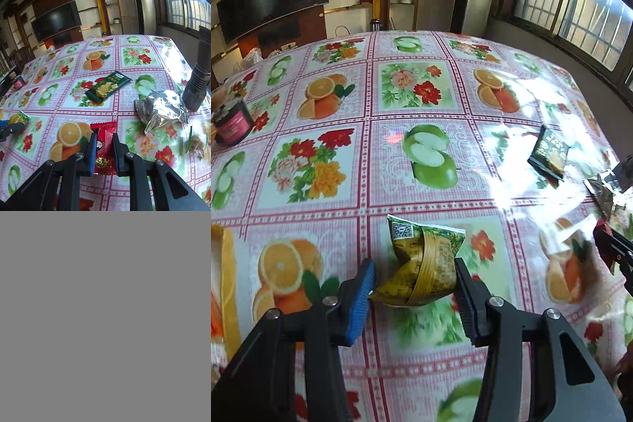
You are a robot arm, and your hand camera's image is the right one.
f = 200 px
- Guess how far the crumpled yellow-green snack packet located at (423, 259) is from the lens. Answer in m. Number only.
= 0.098
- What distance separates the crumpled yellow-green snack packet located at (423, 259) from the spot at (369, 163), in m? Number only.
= 0.114
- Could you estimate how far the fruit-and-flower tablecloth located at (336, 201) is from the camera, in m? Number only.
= 0.154
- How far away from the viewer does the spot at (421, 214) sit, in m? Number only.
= 0.156
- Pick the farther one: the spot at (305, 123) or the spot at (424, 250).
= spot at (305, 123)
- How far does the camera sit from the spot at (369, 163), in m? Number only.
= 0.175
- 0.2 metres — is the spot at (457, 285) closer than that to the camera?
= Yes
